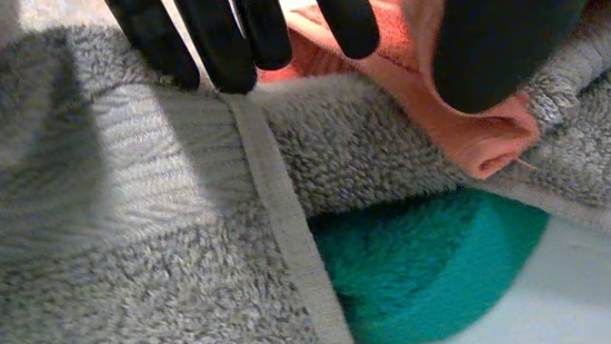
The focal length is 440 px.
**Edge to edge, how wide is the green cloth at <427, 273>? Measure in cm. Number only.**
3.5

